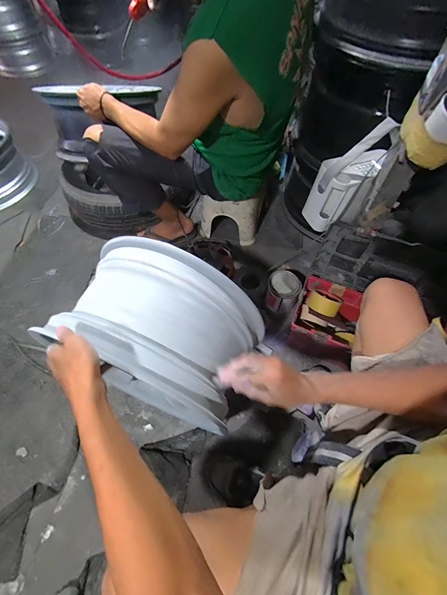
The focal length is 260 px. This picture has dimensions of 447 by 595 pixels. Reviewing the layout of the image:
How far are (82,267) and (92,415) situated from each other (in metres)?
0.845

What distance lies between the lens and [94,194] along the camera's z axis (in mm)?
996

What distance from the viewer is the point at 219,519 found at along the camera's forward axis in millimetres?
416

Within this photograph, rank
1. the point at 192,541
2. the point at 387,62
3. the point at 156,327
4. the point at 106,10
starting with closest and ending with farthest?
the point at 192,541 → the point at 156,327 → the point at 387,62 → the point at 106,10

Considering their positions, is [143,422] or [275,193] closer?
[143,422]

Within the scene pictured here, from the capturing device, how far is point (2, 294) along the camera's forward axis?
3.119 feet

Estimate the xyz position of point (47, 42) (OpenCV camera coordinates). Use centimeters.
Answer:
(-114.7, -166.5, 171.1)

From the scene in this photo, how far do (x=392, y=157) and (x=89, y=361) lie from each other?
25.96 inches

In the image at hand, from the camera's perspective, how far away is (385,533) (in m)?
0.237

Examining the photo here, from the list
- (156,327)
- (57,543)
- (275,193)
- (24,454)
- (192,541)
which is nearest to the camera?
(192,541)

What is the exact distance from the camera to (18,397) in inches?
30.84

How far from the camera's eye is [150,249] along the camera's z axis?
0.515 m

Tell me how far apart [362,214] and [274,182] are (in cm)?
54.9

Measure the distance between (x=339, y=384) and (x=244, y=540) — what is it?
10.84 inches

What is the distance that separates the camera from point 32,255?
1034mm

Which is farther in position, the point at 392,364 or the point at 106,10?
the point at 106,10

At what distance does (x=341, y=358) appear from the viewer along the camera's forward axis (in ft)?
2.683

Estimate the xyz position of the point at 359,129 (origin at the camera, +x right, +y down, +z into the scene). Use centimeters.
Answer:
(37.0, -45.6, 71.2)

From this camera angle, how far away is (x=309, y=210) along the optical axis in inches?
27.85

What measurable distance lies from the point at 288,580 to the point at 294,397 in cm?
23.5

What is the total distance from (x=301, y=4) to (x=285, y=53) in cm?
9.1

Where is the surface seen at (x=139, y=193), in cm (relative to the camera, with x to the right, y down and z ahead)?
(-26.2, -32.6, 81.8)
